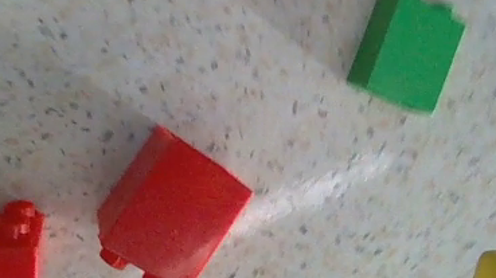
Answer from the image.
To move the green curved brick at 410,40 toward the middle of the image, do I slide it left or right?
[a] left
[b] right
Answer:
[a]
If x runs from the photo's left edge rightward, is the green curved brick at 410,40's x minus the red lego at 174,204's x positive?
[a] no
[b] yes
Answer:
[b]
